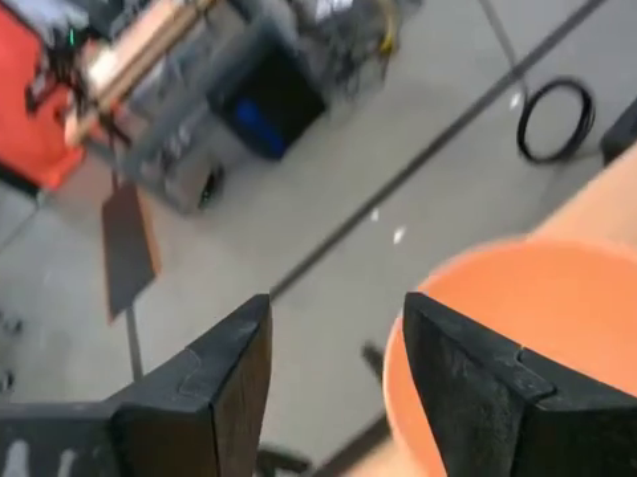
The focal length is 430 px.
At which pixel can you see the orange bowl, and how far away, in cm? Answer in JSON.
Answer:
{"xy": [540, 330], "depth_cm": 23.7}

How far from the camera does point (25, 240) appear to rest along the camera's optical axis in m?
4.26

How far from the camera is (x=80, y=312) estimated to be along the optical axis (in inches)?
112.87

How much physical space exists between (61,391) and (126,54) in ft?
6.51

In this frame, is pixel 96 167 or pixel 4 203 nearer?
pixel 96 167

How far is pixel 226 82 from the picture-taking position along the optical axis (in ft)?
7.20

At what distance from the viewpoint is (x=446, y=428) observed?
0.276 ft

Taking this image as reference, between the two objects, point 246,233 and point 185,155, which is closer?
point 246,233

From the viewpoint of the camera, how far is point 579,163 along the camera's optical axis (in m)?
1.45

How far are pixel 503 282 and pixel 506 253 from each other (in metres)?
0.02

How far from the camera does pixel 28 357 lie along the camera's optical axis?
2952 mm

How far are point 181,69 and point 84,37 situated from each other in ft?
2.30

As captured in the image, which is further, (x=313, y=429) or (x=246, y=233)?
(x=246, y=233)

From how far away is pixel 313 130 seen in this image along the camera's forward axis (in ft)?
7.95

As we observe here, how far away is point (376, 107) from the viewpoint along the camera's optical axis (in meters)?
2.21

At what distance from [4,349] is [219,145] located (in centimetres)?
238.1

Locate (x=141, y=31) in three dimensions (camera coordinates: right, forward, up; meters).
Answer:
(-0.947, 2.256, 1.107)

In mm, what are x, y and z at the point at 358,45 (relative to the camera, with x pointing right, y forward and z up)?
(237, 2558, 1144)
